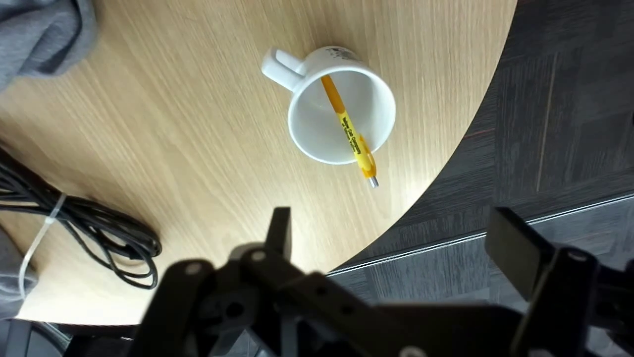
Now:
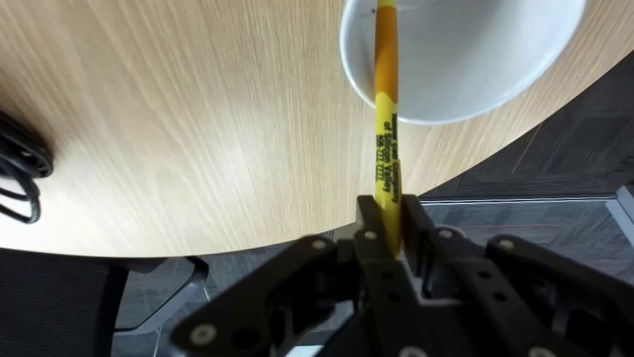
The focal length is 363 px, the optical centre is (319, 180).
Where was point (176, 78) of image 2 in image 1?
[225, 173]
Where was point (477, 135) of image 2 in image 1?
[421, 160]
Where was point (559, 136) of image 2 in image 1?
[567, 145]
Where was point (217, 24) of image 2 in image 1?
[243, 138]
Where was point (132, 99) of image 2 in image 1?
[203, 192]
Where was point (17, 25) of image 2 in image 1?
[141, 166]
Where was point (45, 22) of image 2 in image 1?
[155, 161]
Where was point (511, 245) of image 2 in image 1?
on the gripper
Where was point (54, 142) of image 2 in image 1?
[160, 232]
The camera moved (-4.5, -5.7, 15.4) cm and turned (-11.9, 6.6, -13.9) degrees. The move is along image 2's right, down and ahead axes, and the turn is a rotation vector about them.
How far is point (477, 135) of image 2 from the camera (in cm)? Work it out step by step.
Same point in image 1: (421, 160)
Lens distortion: small
With the camera's turn undone = (421, 160) rotated by (11.9, -6.6, 13.9) degrees = (390, 105)
Parallax in x = 390 - 477 = -87 px
Pixels from centre = 390 - 319 = 71 px
Depth = (focal length * move right - pixels from centre * move ahead) / parallax = (363 * (-4.5) - 71 * 15.4) / (-87) = (-1633.5 - 1093.4) / (-87) = -2726.9 / (-87) = 31.3 cm
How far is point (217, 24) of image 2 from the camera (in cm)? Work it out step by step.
Same point in image 1: (243, 138)
Lens distortion: small
With the camera's turn undone = (243, 138) rotated by (11.9, -6.6, 13.9) degrees = (216, 32)
Parallax in y = 32 - 24 = 8 px, too small to triangulate
Estimated depth ~ 23.5 cm
